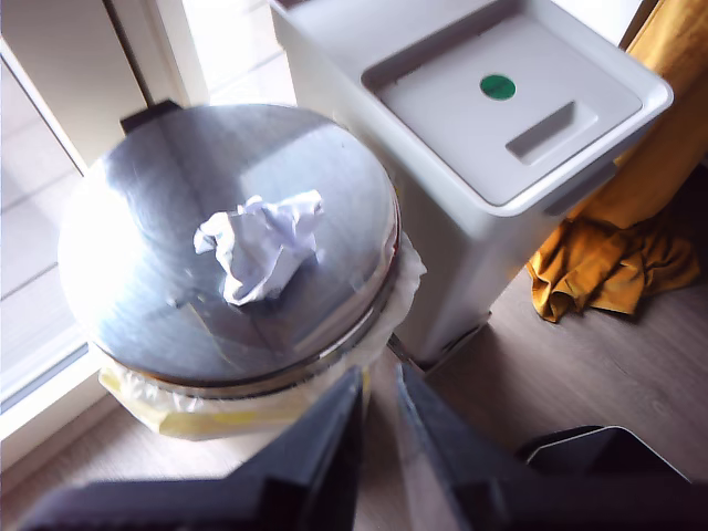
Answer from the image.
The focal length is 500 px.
the lid at 146,298 camera distance (mm) = 402
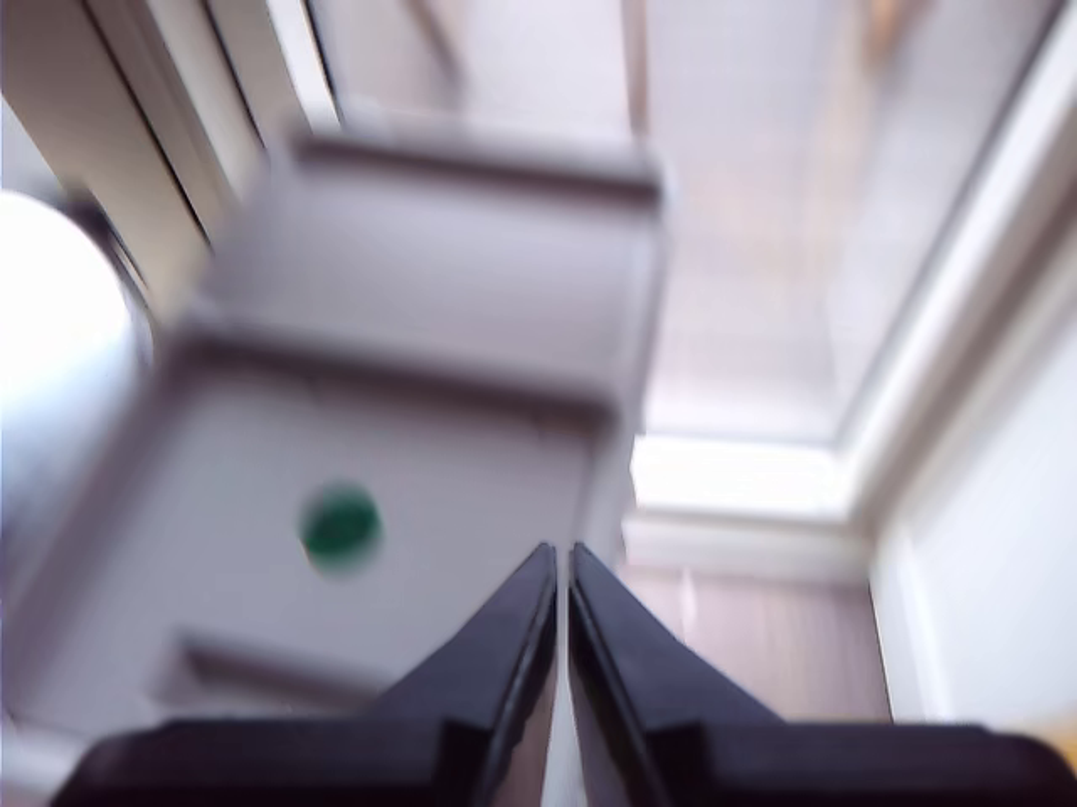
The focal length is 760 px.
the green sticker camera distance (mm) = 338
